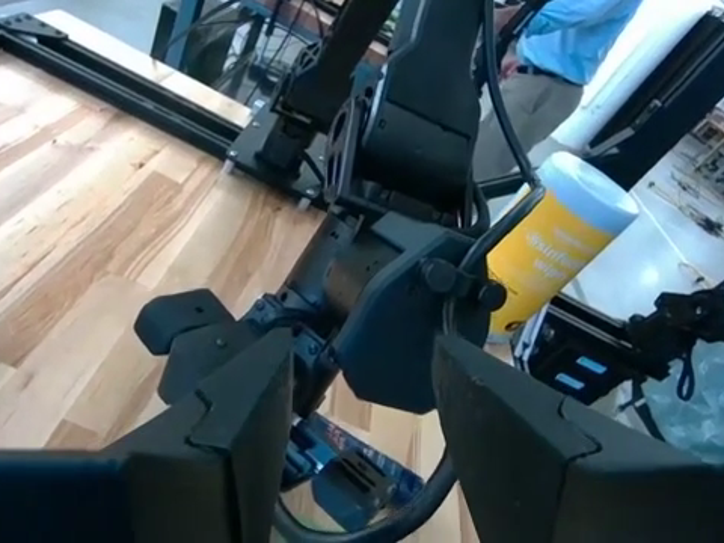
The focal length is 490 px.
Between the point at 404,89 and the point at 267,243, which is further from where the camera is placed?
the point at 267,243

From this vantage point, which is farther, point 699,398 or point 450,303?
point 699,398

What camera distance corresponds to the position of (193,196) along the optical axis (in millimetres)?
550

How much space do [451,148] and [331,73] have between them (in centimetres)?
31.8

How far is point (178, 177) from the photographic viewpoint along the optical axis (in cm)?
56.4

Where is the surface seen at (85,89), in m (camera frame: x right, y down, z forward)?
(-0.356, -0.234, 0.596)

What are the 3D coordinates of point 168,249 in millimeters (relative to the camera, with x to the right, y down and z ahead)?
(-192, -22, 468)

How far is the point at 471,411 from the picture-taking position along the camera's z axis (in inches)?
3.33

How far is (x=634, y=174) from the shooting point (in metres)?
0.602

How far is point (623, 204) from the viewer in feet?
1.750

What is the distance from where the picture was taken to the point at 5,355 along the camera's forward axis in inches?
12.42

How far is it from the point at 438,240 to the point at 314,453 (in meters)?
0.139

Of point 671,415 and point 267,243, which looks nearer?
point 267,243

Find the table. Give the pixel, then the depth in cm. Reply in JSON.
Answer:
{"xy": [59, 196], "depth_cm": 44.6}

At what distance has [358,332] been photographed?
0.192 m

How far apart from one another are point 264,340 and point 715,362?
2.748 m

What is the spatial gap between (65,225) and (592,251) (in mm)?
534

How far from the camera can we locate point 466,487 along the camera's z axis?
8.8cm
